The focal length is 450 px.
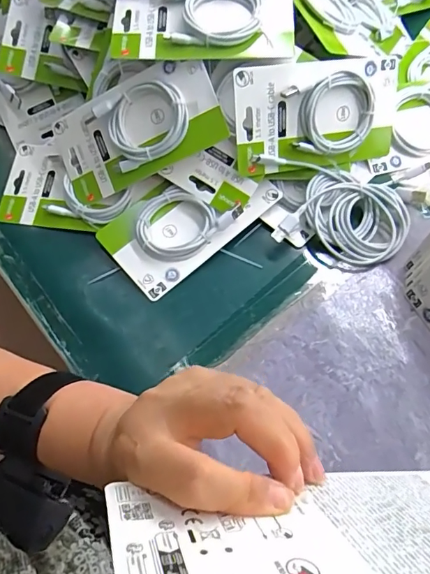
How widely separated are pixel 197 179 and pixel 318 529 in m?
0.36

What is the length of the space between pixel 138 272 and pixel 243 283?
0.11 meters

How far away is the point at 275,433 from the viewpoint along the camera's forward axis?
192 mm

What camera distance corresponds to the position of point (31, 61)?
0.53 meters

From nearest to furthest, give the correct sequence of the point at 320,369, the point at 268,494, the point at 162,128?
the point at 268,494 → the point at 320,369 → the point at 162,128

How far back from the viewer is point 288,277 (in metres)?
0.46

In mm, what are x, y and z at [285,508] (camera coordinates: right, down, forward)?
(29, 91, 186)

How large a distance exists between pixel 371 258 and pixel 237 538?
0.35 meters

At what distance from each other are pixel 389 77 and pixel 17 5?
431mm

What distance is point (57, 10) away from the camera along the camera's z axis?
0.51 metres

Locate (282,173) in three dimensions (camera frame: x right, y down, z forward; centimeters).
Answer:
(7.1, -12.0, 47.8)

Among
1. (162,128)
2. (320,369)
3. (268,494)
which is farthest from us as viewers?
(162,128)

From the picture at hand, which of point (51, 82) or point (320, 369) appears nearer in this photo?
point (320, 369)

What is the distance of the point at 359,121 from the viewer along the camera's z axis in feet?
1.55

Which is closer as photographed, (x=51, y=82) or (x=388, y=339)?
(x=388, y=339)

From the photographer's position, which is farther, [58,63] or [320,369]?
[58,63]

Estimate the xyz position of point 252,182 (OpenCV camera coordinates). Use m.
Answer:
(0.039, -0.108, 0.467)

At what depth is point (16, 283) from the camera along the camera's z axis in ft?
1.52

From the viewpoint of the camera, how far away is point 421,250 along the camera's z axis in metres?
0.43

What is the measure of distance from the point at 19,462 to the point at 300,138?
37.8 centimetres

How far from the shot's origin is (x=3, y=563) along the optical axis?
0.22 m

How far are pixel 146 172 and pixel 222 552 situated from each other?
38.1 cm

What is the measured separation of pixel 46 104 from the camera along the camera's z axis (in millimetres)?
550
